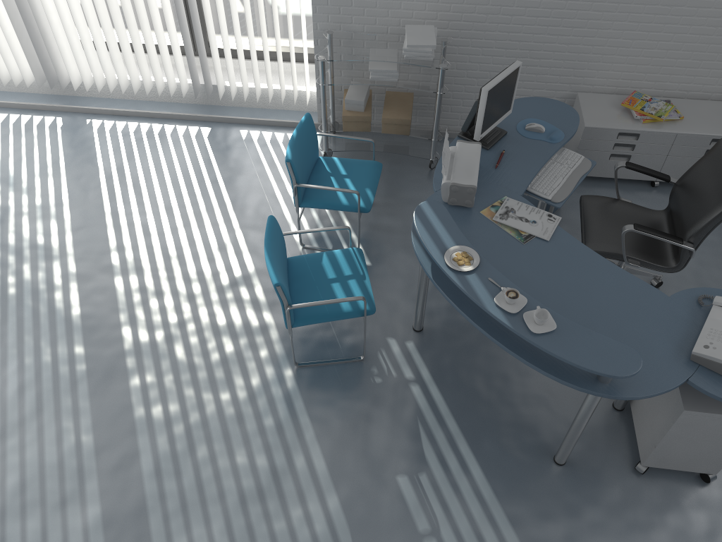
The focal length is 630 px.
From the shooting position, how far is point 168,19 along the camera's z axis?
180 inches

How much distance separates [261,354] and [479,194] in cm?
151

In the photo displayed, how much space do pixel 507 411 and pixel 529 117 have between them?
1.77m

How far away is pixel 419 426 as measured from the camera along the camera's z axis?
10.7 feet

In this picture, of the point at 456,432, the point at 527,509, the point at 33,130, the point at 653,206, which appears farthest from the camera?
the point at 33,130

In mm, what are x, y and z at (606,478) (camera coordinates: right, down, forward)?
(1208, 1018, 3075)

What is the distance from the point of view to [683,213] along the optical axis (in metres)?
3.44

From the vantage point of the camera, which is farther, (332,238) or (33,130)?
(33,130)

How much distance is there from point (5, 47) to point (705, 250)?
538 centimetres

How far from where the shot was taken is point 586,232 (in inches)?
142

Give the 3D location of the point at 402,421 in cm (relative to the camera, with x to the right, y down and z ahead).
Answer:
(22, 79, 327)

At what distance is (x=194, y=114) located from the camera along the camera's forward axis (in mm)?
5045

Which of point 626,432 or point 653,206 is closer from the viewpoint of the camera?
point 626,432

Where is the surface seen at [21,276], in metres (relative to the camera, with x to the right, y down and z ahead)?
(-2.14, 0.03, 3.94)

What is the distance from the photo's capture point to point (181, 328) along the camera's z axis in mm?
3673

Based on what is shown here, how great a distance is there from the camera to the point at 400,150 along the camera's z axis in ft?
15.2

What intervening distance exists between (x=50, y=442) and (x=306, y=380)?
4.38 ft

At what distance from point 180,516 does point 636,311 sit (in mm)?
2301

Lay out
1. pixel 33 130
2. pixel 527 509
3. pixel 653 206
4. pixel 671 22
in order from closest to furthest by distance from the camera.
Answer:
pixel 527 509
pixel 671 22
pixel 653 206
pixel 33 130

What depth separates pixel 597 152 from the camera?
173 inches

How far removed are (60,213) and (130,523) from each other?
7.68 feet

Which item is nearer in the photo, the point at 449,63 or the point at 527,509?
the point at 527,509

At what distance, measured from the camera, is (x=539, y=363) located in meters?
2.62
